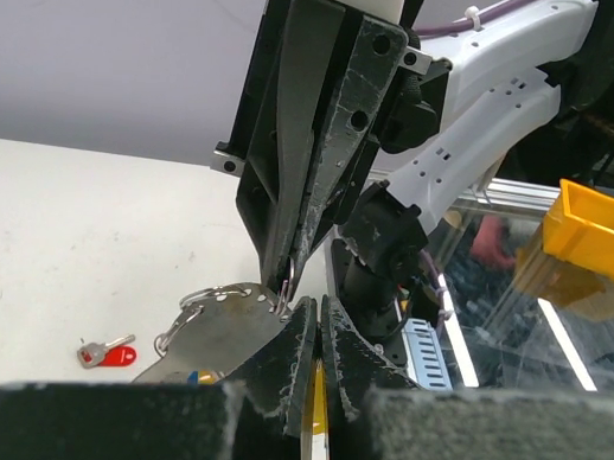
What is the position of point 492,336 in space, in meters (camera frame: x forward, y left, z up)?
(0.563, -0.230, -0.132)

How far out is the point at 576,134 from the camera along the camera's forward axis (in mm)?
1919

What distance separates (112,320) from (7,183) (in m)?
0.273

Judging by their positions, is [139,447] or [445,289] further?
[445,289]

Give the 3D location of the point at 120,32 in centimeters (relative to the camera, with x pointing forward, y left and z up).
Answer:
(65.3, 25.6, 27.0)

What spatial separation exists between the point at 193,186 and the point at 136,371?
0.306 m

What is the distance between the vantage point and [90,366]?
0.431 m

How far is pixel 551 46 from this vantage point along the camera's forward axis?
40.7cm

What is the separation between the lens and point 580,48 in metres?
0.426

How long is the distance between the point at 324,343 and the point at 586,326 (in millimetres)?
633

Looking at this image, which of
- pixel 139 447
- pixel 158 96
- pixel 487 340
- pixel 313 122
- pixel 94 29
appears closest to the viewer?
pixel 139 447

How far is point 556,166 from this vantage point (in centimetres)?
199.5

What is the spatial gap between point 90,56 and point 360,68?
23.75 inches

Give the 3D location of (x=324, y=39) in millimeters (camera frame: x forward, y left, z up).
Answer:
(192, -7, 78)

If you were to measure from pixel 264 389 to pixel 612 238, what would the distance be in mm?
734

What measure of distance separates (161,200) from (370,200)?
1.001ft

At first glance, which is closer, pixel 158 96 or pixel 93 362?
pixel 93 362

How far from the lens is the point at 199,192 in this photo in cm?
66.5

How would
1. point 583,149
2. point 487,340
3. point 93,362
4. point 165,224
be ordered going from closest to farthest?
point 93,362 < point 487,340 < point 165,224 < point 583,149

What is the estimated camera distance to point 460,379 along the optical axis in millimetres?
503

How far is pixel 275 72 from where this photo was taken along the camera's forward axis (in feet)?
0.684

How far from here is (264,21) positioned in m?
0.205
